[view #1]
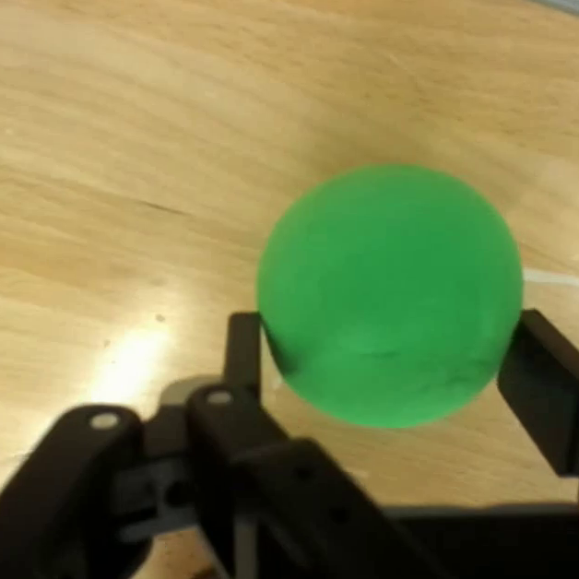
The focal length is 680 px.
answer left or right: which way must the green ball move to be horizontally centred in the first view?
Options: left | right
left
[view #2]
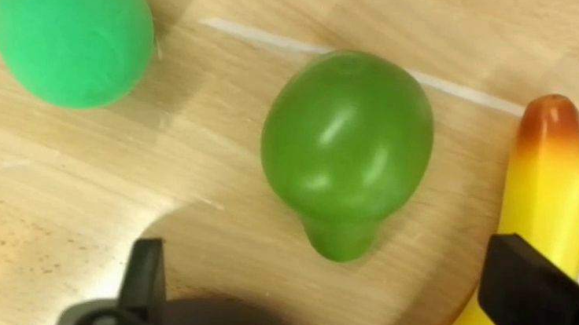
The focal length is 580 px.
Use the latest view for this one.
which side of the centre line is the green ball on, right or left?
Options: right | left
left
